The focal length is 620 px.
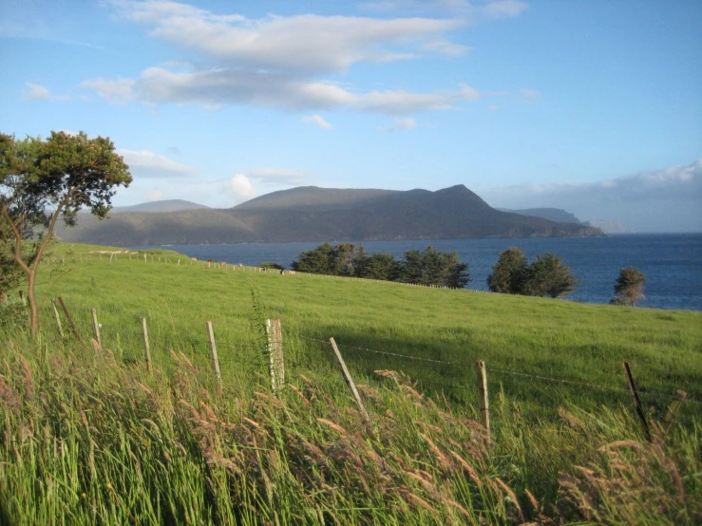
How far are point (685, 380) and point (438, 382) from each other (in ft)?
16.6

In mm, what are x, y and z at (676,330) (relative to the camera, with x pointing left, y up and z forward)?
(-11352, -2366, 21547)

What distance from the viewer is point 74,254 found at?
1402cm

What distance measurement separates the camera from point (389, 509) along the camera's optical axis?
338 centimetres

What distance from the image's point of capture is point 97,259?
56.7 metres

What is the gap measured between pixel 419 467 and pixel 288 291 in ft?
120

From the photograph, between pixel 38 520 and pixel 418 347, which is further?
pixel 418 347

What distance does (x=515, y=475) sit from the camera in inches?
149

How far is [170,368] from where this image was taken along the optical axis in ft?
27.8

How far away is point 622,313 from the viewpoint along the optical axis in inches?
1323

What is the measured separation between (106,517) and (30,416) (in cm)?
212

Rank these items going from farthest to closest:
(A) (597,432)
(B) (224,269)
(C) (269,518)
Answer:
(B) (224,269)
(A) (597,432)
(C) (269,518)

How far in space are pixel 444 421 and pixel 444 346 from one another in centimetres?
1100

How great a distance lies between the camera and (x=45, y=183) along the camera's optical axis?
12.6m

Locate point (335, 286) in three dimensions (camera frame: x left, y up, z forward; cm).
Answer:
(118, -181, 4819)

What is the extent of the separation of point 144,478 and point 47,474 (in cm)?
63

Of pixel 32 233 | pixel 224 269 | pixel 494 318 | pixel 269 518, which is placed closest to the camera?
pixel 269 518

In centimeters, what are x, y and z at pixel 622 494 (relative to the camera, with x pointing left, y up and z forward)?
(-122, -104, 279)

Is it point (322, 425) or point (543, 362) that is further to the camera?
point (543, 362)

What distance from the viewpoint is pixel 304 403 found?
505 cm

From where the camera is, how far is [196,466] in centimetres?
410

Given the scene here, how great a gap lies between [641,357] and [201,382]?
11.3 m

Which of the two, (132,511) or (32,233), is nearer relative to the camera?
(132,511)
